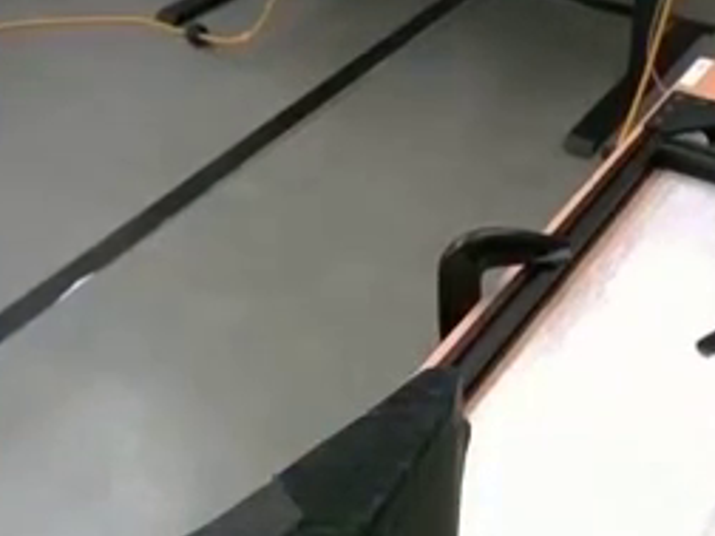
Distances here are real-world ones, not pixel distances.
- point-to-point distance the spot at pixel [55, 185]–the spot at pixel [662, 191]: 203 cm.
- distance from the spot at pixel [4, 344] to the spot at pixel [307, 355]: 62 cm.
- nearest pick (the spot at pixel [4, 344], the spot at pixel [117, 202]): The spot at pixel [4, 344].
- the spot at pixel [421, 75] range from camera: 271 cm.
